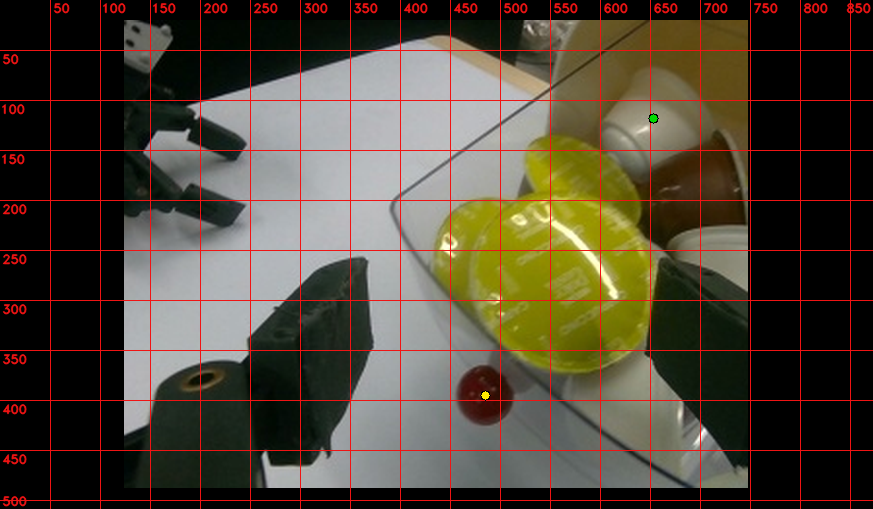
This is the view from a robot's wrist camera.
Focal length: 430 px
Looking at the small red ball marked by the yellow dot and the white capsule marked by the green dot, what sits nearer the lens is the small red ball.
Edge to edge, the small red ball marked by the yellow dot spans 17 mm.
